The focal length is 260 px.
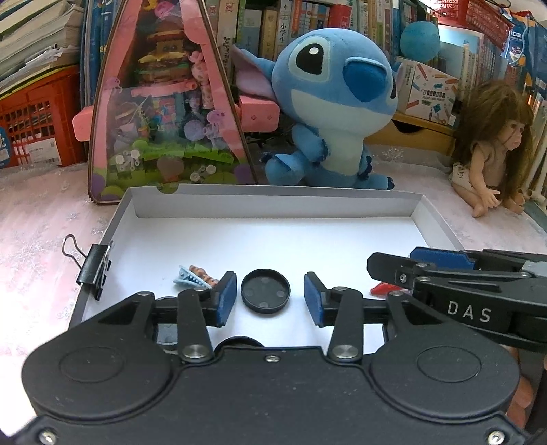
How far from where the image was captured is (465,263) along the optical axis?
0.146 meters

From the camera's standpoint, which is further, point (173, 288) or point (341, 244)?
point (341, 244)

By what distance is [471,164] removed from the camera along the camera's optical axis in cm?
33.4

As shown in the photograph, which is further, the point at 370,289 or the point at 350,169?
the point at 350,169

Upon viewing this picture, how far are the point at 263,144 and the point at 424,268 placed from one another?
0.209m

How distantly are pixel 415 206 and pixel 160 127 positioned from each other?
0.282m

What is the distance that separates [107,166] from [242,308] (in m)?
0.190

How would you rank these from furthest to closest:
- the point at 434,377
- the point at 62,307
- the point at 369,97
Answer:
the point at 369,97, the point at 62,307, the point at 434,377

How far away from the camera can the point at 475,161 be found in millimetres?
329

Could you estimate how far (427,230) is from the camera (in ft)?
0.791

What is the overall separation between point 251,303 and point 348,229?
127 millimetres

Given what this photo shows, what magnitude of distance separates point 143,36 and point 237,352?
230 mm

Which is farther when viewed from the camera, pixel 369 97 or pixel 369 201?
pixel 369 201

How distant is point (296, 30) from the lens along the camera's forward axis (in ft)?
0.947

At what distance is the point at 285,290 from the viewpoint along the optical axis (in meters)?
0.172

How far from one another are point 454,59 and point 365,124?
1.107 feet

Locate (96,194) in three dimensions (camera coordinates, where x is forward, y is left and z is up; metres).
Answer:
(0.224, 0.186, 0.022)

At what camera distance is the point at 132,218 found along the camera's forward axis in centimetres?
20.4

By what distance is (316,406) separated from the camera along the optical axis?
4.2cm

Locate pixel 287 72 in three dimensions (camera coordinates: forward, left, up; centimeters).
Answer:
(22.1, -1.4, 14.0)

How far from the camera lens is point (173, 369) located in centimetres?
5.2

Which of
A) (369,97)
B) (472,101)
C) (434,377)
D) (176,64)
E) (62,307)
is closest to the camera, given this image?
(434,377)

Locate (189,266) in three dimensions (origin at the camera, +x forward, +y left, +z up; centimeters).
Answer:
(18.7, 6.4, -3.9)
